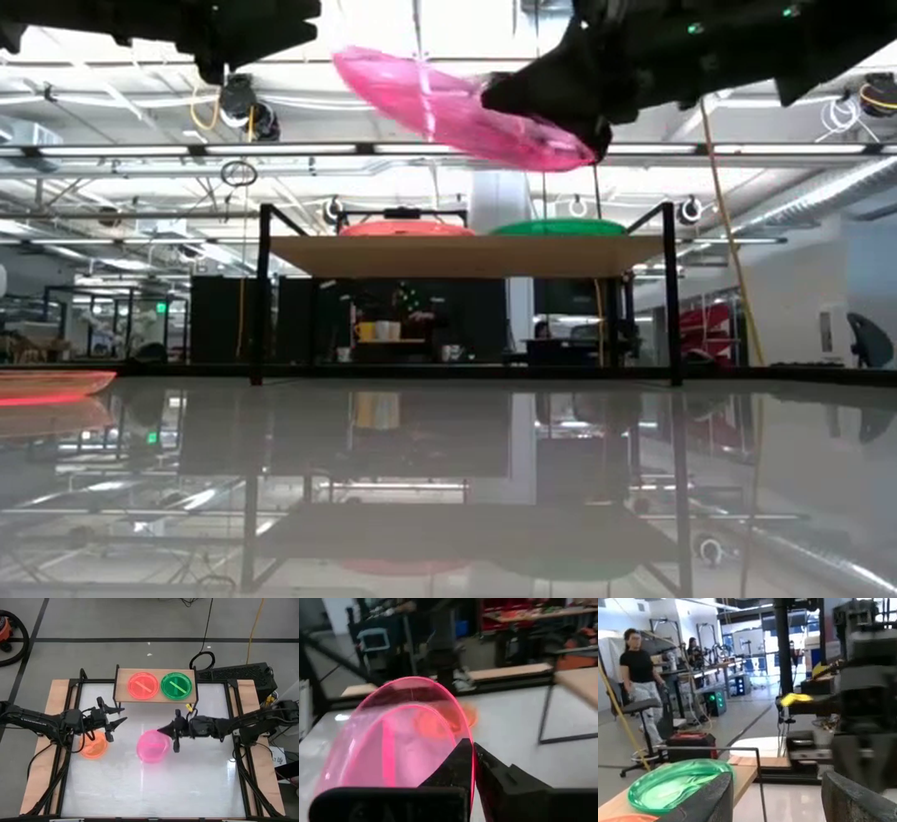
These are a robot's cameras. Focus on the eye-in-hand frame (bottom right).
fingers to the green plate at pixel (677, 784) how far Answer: 33.7 cm
